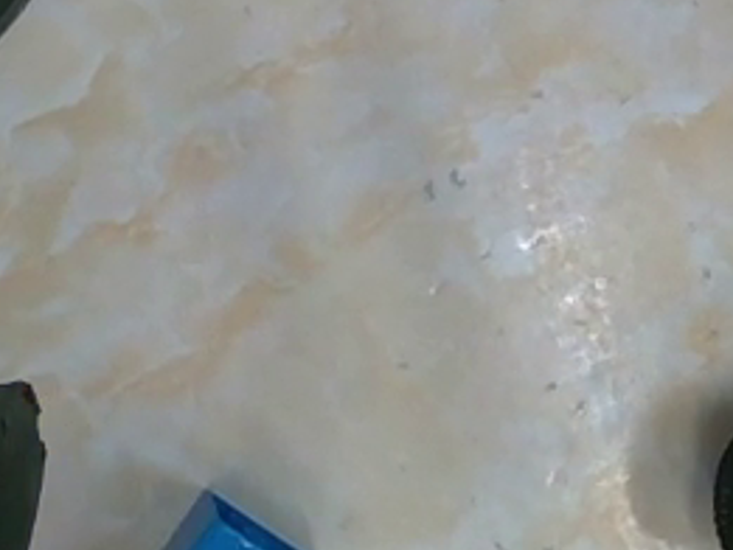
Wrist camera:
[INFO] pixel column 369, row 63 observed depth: 280 millimetres
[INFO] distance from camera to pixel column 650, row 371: 294 millimetres
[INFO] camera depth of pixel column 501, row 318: 286 millimetres
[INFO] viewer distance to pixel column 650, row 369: 294 millimetres
